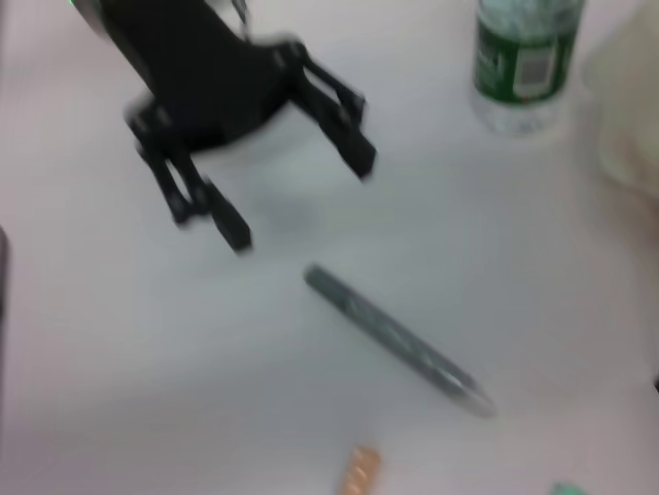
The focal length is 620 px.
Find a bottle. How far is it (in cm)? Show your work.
Pixel: (525, 38)
Edges: (475, 61), (568, 69)
Size in pixels = sqrt((568 - 475)**2 + (69 - 61)**2) = 93 px
Actual size ~ 5.4 cm
Depth = focal length * actual size / size in pixels = 620 * 5.4 / 93 = 36.0 cm
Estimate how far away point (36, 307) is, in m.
0.389
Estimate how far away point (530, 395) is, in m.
0.320
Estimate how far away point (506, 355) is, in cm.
33.3
